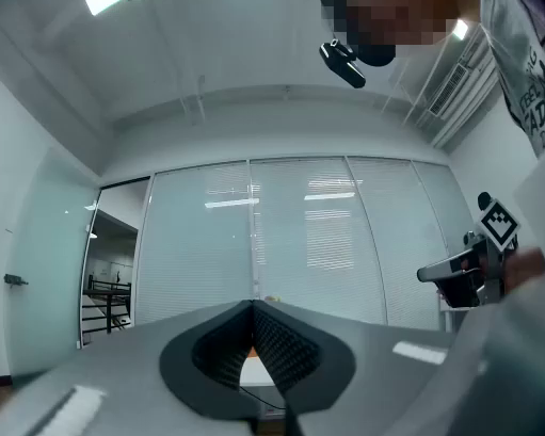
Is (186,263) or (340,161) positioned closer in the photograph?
(186,263)

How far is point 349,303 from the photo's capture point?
3.905ft

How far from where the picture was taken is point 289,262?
4.270 ft

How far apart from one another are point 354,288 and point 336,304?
0.21 meters

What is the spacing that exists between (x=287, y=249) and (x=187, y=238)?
901 mm

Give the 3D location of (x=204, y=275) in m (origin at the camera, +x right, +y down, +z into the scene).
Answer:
(-0.561, 0.480, 1.211)

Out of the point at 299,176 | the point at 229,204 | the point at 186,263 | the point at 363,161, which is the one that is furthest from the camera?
the point at 363,161

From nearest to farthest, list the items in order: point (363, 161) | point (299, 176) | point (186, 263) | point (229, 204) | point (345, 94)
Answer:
point (186, 263) → point (229, 204) → point (299, 176) → point (363, 161) → point (345, 94)

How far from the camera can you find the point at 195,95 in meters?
1.80

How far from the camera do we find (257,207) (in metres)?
1.49

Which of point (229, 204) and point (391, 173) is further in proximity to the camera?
point (391, 173)

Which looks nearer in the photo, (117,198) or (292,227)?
(292,227)

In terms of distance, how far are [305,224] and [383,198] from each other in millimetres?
979

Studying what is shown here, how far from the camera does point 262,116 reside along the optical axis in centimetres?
201.0

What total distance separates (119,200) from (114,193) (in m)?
0.16

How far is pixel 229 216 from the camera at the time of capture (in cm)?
142.9

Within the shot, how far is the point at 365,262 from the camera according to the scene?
4.377 feet

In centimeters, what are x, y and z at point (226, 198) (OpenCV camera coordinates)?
(-43.9, -18.8, 150.0)

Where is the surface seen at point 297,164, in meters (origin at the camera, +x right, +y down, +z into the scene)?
(0.273, -0.584, 1.724)

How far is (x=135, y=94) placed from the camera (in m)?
1.44

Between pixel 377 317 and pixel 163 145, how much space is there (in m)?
3.02

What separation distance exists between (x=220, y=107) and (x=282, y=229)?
209.5cm

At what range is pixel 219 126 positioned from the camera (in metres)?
1.90
